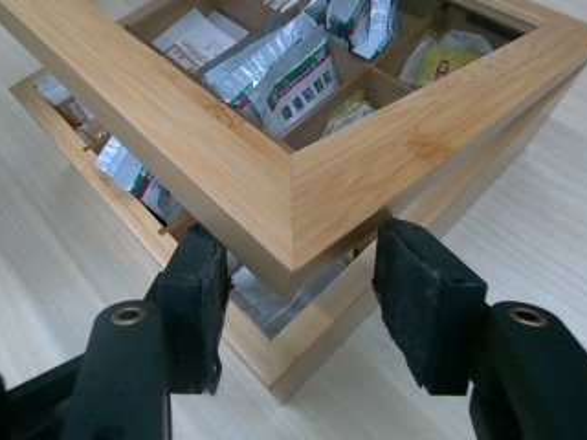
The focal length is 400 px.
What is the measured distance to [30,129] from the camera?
308 millimetres

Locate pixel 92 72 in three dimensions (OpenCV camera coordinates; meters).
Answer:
(-0.056, -0.041, 0.108)

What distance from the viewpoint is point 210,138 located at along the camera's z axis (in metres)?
0.09

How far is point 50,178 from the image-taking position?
0.28m

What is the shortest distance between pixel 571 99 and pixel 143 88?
1.022 feet

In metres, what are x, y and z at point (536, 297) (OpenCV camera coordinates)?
(0.134, 0.043, 0.228)

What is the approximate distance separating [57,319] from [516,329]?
0.809 feet

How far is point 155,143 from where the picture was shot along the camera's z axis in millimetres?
92

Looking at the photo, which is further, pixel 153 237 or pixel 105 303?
pixel 105 303

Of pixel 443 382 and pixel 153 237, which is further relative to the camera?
pixel 153 237

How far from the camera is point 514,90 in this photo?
0.16 metres

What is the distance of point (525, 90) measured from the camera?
0.16m

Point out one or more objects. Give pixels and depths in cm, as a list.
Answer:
- yellow packet [454,55]: 23.8 cm

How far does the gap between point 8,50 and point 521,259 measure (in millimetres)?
460

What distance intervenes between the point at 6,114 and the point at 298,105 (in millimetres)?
264

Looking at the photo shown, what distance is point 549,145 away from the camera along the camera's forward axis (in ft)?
0.92

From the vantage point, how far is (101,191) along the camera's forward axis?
0.609ft

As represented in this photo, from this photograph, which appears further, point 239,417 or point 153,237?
point 239,417
